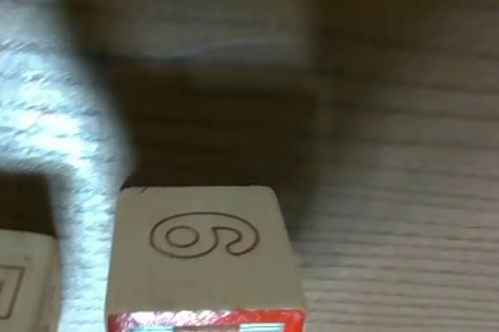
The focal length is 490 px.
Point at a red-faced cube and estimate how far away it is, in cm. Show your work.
Location: (206, 296)
Endpoints: (107, 301), (304, 301)
Span in the image = 304 − 107 = 197 px
Physical span ≈ 3.0 cm
Depth = focal length × physical span ÷ span in the image = 490 × 3.0 ÷ 197 = 7.5 cm
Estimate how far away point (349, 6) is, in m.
0.073
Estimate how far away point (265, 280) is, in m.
0.077
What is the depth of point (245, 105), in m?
0.083
